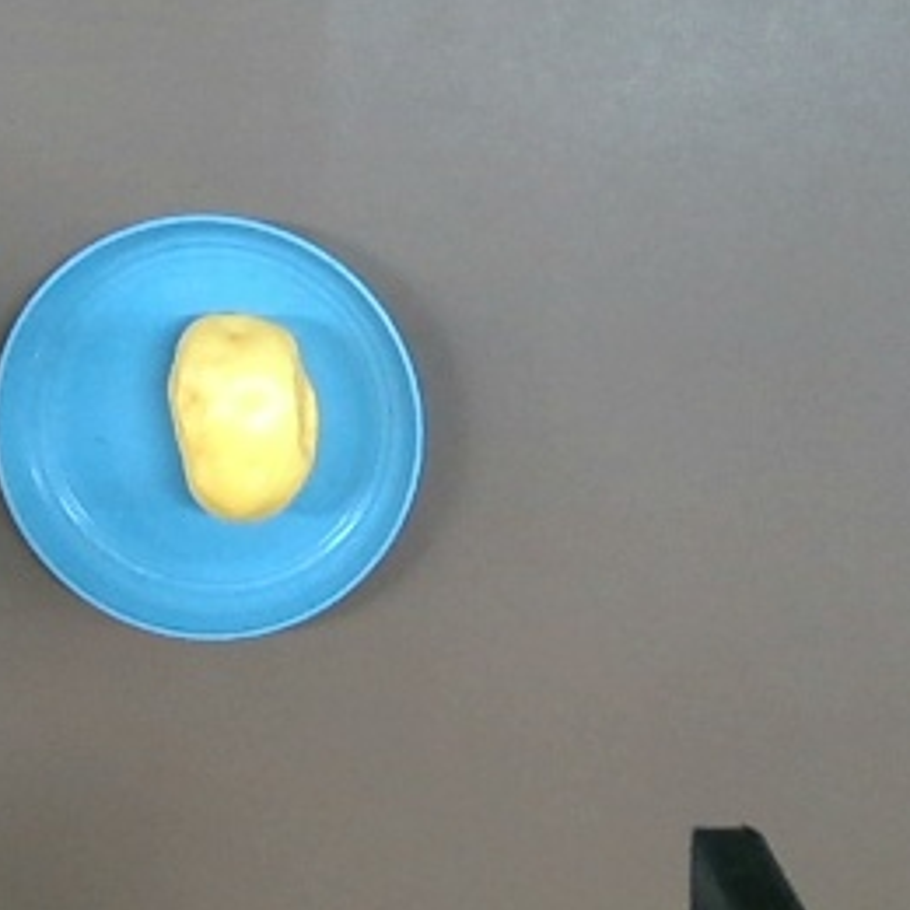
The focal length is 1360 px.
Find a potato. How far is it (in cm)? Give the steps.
Location: (246, 411)
Opposite edges: (243, 316), (243, 519)
Span in the image = 519 − 316 = 203 px
Real span ≈ 9.0 cm
Depth = focal length × real span / span in the image = 1360 × 9.0 / 203 = 60.3 cm
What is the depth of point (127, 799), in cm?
67.5
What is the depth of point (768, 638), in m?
0.648
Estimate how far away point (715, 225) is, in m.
0.616
